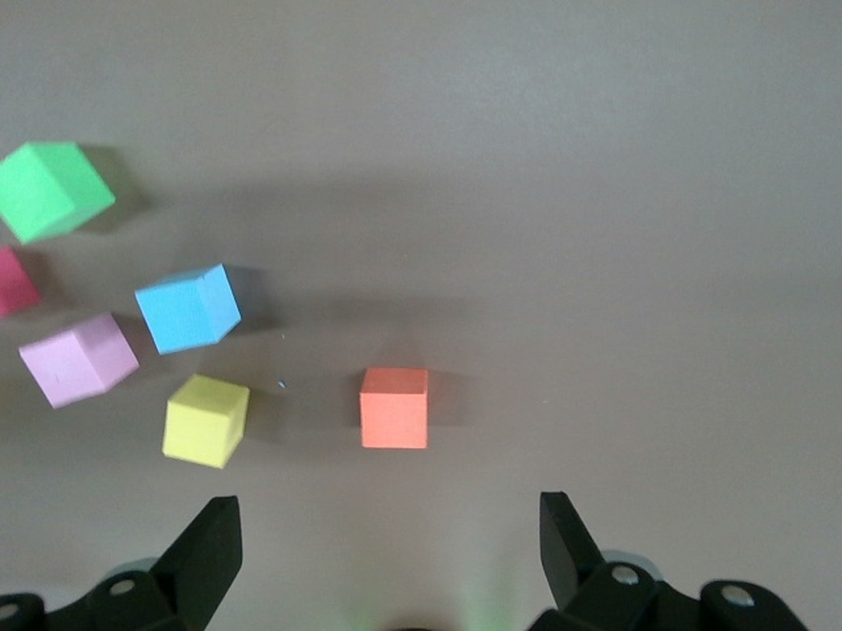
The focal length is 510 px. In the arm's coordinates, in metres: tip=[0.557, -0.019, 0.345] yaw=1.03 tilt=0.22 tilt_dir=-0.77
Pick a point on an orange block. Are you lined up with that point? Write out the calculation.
Orange block: at (395, 406)
Where the gripper would land: (427, 263)
Gap right in the image ≈ -0.028 m
Gap up in the image ≈ -0.126 m
Image right, in the arm's axes = (cos(yaw), sin(yaw)) = (cos(1.03), sin(1.03)) = (0.515, 0.857)
Image up, in the arm's axes = (-sin(yaw), cos(yaw)) = (-0.857, 0.515)
Move = gap right × image right + gap up × image up = -0.028 × (0.515, 0.857) + (-0.126) × (-0.857, 0.515) = (0.094, -0.089) m
Target = tip + move = (0.557, -0.019) + (0.094, -0.089) = (0.651, -0.108) m
Distance to move = √(0.094² + (-0.089)²) = 0.129 m
Lined up (within 0.02 m)? 0.129 ≥ 0.02, so no
